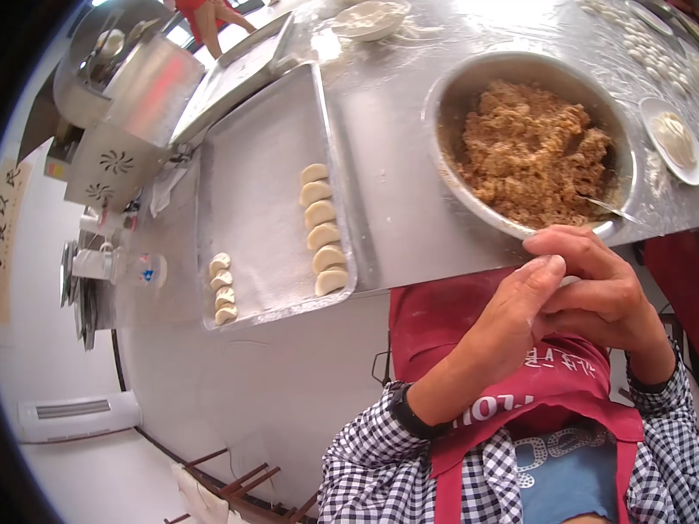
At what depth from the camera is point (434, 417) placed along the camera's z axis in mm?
192

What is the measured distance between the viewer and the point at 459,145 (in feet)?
1.030

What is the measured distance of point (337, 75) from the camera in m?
0.447

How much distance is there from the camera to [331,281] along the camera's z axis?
0.374 metres

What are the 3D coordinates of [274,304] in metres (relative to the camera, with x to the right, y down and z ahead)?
(-0.127, 0.069, 0.430)

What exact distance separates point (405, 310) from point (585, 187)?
1.065 ft

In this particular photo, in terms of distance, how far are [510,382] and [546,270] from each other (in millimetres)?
155

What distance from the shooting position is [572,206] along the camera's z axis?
0.237 metres

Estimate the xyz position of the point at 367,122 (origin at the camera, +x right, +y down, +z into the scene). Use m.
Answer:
(0.024, -0.236, 0.409)

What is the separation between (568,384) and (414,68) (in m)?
0.541

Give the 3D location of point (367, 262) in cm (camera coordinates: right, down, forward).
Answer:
(2.8, 0.1, 41.8)

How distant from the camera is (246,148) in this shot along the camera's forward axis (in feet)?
1.678

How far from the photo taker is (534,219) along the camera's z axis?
24.9 cm

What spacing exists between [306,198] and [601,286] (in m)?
0.383

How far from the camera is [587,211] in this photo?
227mm

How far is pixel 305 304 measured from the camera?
35.4 centimetres

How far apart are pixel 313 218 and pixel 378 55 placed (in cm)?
36.6
